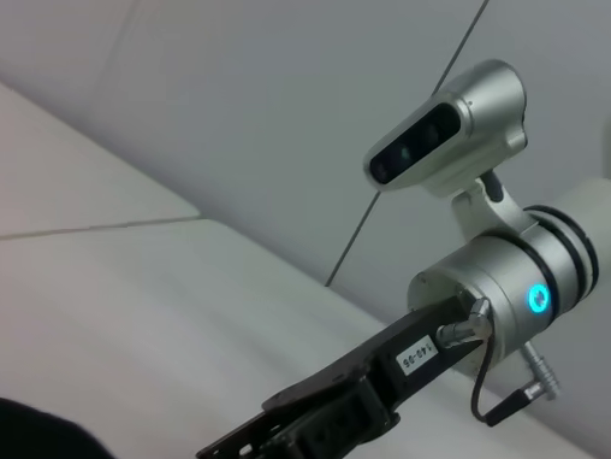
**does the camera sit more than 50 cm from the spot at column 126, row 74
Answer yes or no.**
yes

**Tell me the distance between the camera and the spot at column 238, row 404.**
49.2 cm.

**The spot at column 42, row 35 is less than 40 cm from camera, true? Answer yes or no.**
no

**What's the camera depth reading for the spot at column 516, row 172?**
80.7 cm from the camera.

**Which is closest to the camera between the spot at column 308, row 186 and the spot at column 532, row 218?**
The closer one is the spot at column 532, row 218.

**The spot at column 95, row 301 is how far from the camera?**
It's roughly 52.4 cm from the lens.

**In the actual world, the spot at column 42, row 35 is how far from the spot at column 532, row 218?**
Best guess: 73.8 cm.

